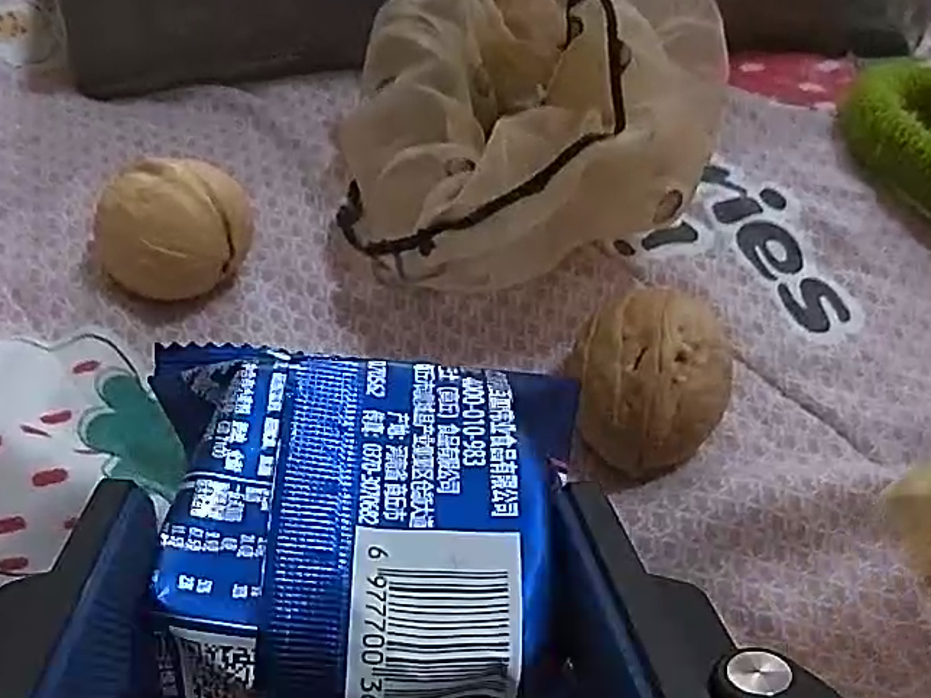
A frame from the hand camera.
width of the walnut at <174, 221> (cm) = 3.4
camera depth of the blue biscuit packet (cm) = 10.5
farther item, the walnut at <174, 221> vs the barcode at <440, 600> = walnut
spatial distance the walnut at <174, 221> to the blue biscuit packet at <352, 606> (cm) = 9.7
